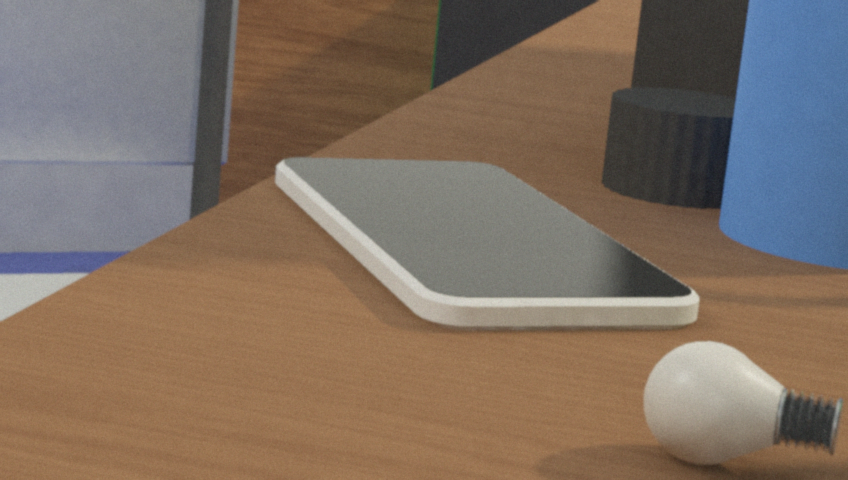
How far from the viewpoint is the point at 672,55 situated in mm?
744

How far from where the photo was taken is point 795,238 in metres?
0.574

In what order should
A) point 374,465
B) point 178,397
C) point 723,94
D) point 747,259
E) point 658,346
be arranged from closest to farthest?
1. point 374,465
2. point 178,397
3. point 658,346
4. point 747,259
5. point 723,94

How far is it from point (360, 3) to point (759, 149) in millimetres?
2476

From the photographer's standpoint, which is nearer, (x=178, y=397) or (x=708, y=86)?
(x=178, y=397)

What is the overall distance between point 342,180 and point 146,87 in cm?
135.6

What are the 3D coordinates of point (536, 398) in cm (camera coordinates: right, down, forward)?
(2.5, 3.5, 42.7)

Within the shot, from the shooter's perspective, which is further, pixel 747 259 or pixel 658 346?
pixel 747 259

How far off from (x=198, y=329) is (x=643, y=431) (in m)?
0.108

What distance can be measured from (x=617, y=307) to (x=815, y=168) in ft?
0.373

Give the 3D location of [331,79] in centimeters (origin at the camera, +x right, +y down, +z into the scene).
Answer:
(-14.5, -25.2, 306.3)

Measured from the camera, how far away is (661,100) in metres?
0.645

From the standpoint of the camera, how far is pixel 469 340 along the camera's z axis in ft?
1.524

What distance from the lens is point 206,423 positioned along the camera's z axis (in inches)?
15.42

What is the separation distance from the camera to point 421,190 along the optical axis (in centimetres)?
58.0

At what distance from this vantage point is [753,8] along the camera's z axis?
58.5cm

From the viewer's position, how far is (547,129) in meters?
0.742
